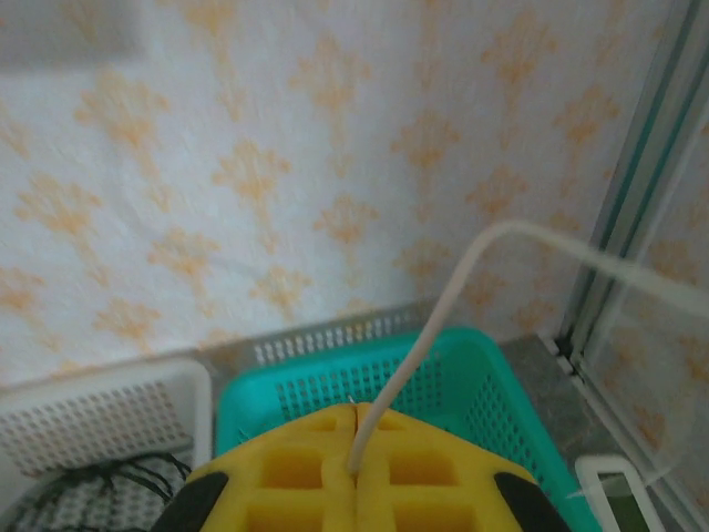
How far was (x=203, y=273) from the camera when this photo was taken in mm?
386

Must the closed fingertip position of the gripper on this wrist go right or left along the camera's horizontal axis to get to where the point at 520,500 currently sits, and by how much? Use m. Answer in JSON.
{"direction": "right", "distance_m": 0.021}

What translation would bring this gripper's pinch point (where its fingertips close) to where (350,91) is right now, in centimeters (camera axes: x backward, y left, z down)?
(-21.9, 0.6, -15.9)

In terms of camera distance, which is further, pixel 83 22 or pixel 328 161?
pixel 328 161

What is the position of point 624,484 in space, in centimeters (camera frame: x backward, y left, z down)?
(-38.7, -23.9, 20.1)

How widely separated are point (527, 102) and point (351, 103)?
0.14 m

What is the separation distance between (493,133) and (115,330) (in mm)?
384

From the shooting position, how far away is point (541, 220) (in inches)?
17.13

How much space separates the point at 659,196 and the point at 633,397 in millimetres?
242

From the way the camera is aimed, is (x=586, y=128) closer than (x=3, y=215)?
No

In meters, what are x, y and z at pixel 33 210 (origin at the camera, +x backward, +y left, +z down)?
(-0.315, 0.239, -0.038)

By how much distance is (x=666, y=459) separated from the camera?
463mm

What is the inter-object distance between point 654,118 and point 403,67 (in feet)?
0.72

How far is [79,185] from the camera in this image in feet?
1.02

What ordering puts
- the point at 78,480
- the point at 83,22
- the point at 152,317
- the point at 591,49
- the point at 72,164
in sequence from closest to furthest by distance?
the point at 83,22, the point at 72,164, the point at 591,49, the point at 152,317, the point at 78,480

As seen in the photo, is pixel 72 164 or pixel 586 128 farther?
pixel 586 128

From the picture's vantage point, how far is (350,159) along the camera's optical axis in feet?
1.14

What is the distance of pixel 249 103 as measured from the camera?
0.30 m

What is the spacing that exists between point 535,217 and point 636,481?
0.844 feet

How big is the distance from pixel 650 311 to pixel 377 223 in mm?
304

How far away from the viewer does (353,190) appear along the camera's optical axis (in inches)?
14.43

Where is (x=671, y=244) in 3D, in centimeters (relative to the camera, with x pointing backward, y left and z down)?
(-40.2, -29.3, -1.7)

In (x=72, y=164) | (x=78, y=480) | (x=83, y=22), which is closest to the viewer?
(x=83, y=22)

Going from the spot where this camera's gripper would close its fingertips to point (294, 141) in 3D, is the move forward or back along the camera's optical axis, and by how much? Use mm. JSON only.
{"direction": "forward", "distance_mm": 234}

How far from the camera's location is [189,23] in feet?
0.87

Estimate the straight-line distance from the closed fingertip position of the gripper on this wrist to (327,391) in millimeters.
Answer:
349

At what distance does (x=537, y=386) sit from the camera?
0.50 meters
